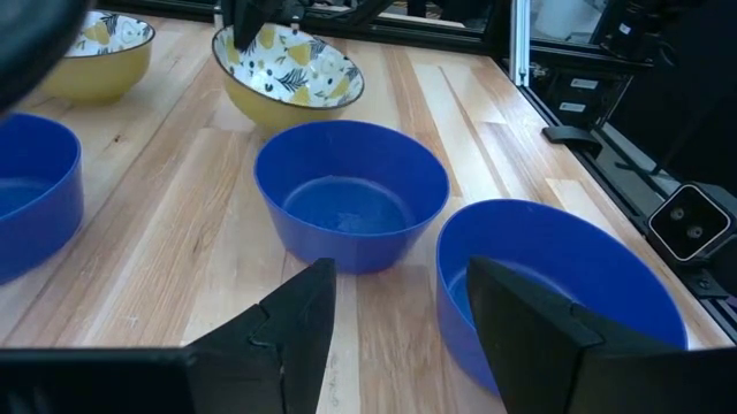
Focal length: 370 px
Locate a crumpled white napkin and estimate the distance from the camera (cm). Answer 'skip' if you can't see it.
skip
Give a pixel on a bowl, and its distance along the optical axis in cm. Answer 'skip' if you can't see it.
(x=288, y=75), 34.7 centimetres
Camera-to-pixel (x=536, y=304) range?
Approx. 7.4 centimetres
